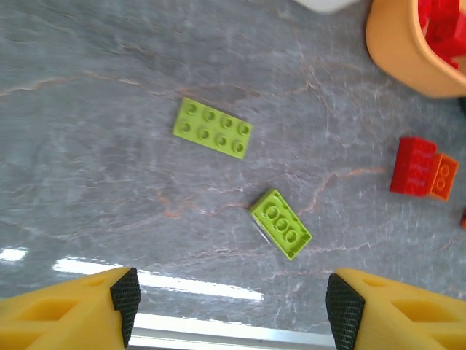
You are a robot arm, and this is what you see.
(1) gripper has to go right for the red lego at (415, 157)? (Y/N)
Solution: Y.
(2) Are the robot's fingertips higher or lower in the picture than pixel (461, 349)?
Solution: Higher.
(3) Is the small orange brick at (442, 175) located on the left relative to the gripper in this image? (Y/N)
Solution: N.
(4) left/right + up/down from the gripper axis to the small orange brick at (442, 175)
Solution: Right 9.4in, down 2.7in.
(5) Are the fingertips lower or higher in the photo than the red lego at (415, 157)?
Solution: Lower.
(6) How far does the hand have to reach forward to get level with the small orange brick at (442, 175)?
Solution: 8.9in.
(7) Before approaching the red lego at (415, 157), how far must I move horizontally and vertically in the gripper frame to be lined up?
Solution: Right 7.8in, down 1.8in.
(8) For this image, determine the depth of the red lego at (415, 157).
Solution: 12.3in.
